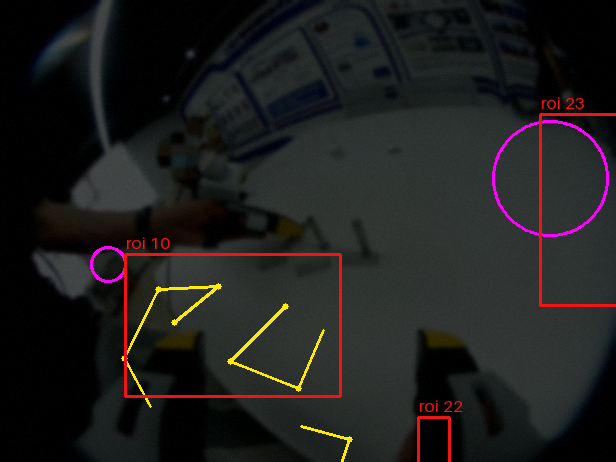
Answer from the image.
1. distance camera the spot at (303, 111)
Roughly 222.9 centimeters.
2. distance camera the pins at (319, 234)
I'd estimate 28.9 centimeters.
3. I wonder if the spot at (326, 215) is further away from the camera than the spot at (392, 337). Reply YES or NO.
YES
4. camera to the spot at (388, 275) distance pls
It's 22.4 centimeters away.
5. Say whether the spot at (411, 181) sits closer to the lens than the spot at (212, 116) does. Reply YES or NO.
YES
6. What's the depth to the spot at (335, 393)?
Approximately 14.9 centimeters.
